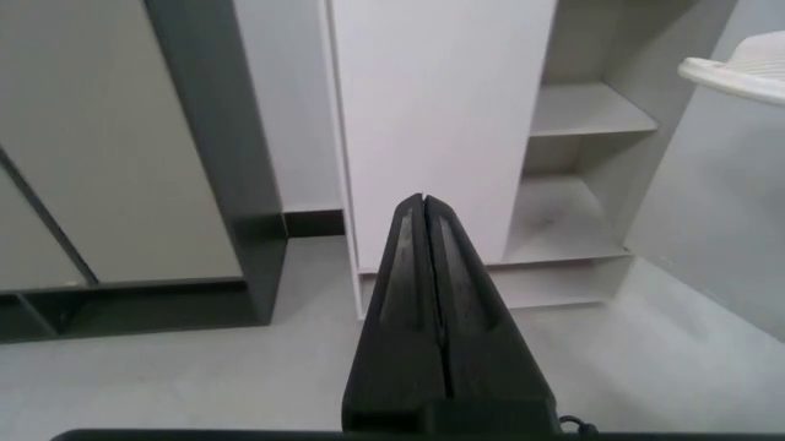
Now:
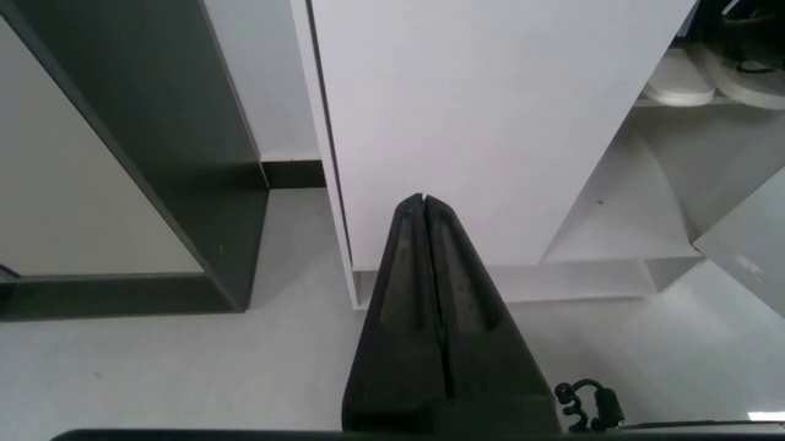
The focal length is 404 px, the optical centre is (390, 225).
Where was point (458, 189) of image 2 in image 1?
[432, 190]
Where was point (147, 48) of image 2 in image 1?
[224, 109]
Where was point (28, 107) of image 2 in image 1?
[160, 130]
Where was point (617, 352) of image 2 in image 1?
[584, 345]
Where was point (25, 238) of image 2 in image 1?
[116, 243]
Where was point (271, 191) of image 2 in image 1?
[290, 239]
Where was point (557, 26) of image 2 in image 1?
[475, 71]
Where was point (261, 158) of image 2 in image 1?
[283, 209]
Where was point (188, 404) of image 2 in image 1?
[217, 399]
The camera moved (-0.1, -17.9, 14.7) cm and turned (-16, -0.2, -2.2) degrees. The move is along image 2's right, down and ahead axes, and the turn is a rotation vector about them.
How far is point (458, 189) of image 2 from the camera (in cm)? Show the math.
Match in image 1: (432, 190)
Lens distortion: small
With the camera's turn undone = (432, 190) rotated by (16, 0.2, 2.2) degrees = (440, 72)
Parallax in y = 72 − 189 = -117 px
Pixels from centre = 72 − 225 = -153 px
Depth = (focal length × move down − pixels from centre × move ahead) / parallax = (404 × (-17.9) − (-153) × 14.7) / (-117) = (-7231.6 − (-2249.1)) / (-117) = -4982.5 / (-117) = 42.6 cm
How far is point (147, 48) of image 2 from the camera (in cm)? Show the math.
Match in image 1: (224, 109)
Lens distortion: small
With the camera's turn undone = (224, 109) rotated by (16, 0.2, 2.2) degrees = (211, -35)
Parallax in y = -35 − 48 = -83 px
Pixels from centre = -35 − 225 = -260 px
Depth = (focal length × move down − pixels from centre × move ahead) / parallax = (404 × (-17.9) − (-260) × 14.7) / (-83) = (-7231.6 − (-3822)) / (-83) = -3409.6 / (-83) = 41.1 cm
